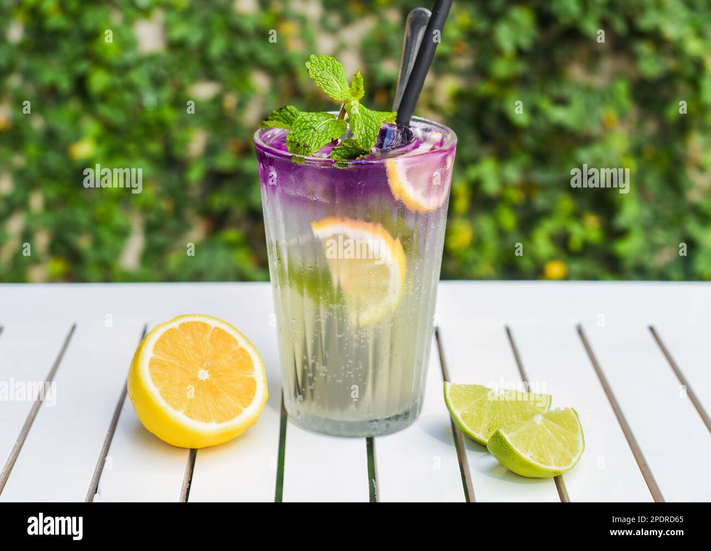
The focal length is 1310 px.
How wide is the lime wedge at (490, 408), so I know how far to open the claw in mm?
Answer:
Probably around 25 mm.
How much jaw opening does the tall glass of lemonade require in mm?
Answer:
My estimate is 73 mm.
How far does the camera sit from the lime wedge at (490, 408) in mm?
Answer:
Close to 583 mm.
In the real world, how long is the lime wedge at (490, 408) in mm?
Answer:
Maybe 45 mm.
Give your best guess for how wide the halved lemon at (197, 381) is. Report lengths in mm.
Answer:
Around 61 mm, I'd say.
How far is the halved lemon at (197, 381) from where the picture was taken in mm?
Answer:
Close to 571 mm.
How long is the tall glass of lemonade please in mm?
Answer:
I'd put the tall glass of lemonade at 136 mm.
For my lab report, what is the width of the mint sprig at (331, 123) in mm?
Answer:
That'd be about 57 mm.
